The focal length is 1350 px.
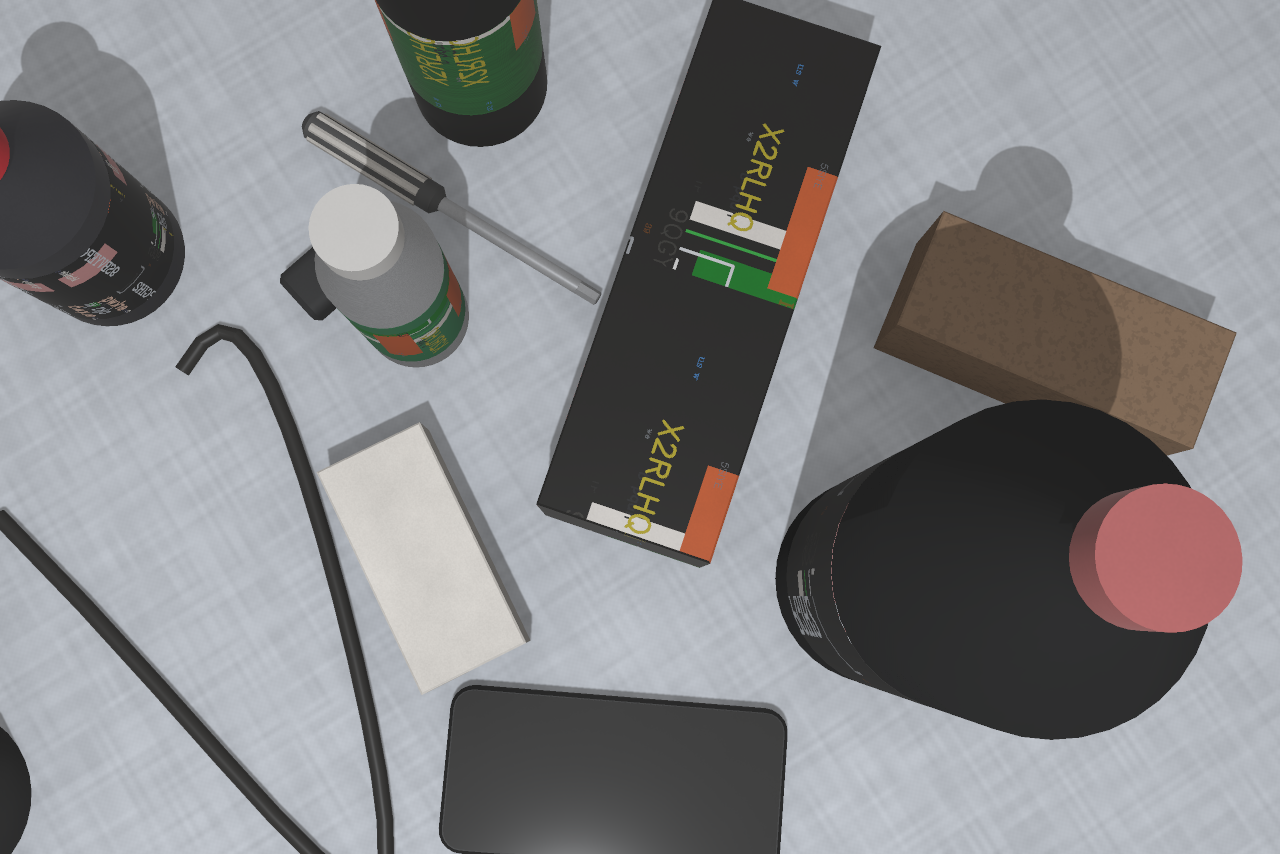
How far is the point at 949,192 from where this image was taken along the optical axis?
604 millimetres

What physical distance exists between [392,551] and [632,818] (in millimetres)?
148

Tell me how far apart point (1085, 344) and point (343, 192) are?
0.970ft

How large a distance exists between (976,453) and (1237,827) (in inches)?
12.99

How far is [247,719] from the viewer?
1.870 feet

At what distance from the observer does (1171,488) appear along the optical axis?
0.275 meters

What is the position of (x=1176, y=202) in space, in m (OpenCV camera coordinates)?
(0.240, -0.101, 0.605)

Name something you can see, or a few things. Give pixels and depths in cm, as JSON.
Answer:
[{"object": "screwdriver", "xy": [424, 192], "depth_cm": 58.6}, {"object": "phone", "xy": [610, 775], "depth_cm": 56.1}]

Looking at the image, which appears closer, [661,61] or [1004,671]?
[1004,671]

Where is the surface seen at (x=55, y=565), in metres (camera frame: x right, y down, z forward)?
(-0.248, 0.059, 0.572)

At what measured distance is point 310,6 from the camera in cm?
61.0

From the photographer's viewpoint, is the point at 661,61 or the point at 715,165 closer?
the point at 715,165

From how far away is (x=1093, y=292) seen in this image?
0.544 m

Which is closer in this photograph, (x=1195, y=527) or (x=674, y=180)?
(x=1195, y=527)

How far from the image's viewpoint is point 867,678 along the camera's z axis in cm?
46.0

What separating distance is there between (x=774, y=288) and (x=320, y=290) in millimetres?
195

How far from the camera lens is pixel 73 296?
21.07 inches

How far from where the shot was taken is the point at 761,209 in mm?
529
